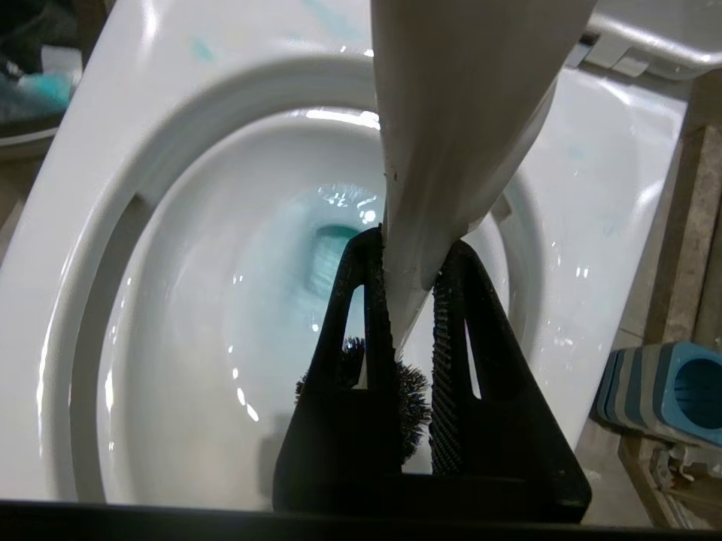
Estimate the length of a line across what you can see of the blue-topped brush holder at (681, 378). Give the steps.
Physical size ≈ 11.4 cm
Edges: (665, 437), (691, 343)
Size in pixels = √((691 - 665)² + (437 - 343)²) = 98 px
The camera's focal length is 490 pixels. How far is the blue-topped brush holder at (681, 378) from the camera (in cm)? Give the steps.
Depth = focal length × physical size / size in pixels = 490 × 11.4 / 98 = 57.0 cm
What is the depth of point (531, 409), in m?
0.084
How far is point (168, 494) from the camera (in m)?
0.341
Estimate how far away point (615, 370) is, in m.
0.668
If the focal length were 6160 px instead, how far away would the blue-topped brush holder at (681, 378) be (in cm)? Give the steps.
Depth = focal length × physical size / size in pixels = 6160 × 11.4 / 98 = 716.6 cm
